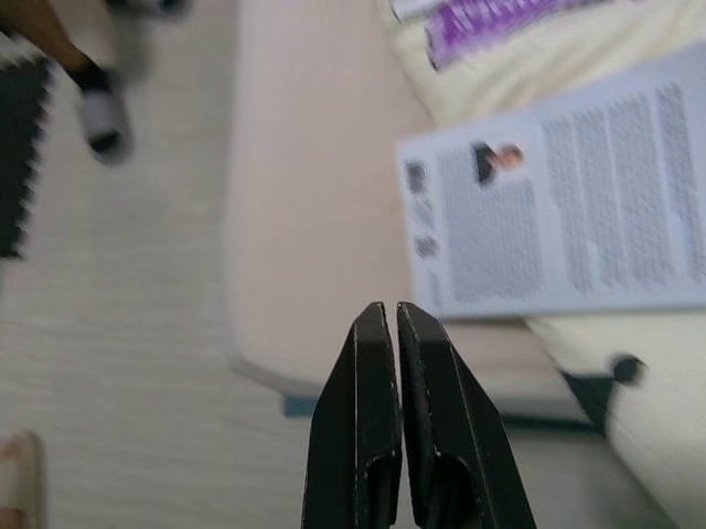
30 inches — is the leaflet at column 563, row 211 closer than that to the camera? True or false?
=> true
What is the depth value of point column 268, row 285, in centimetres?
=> 41.3 centimetres
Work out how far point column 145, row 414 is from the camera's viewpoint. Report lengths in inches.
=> 34.1 inches
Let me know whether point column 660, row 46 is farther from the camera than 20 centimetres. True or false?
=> true
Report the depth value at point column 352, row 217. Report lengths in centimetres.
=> 40.6 centimetres
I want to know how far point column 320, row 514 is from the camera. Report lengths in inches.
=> 2.4 inches
